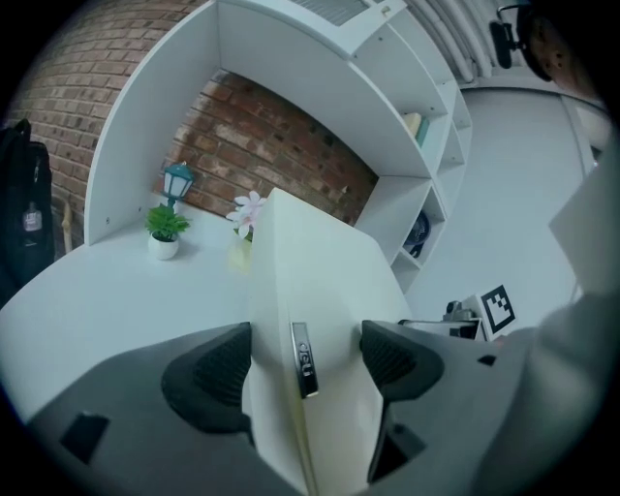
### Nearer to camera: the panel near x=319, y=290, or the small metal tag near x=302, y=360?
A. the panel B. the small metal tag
B.

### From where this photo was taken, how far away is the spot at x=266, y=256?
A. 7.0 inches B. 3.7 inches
B.

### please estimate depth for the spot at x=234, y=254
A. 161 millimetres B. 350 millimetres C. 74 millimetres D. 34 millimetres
B.

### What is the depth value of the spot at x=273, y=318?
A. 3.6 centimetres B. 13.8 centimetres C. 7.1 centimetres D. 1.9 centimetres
C.

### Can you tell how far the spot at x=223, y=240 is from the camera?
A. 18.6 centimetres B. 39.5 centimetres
B.

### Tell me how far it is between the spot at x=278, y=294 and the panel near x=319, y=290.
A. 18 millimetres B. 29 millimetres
B.

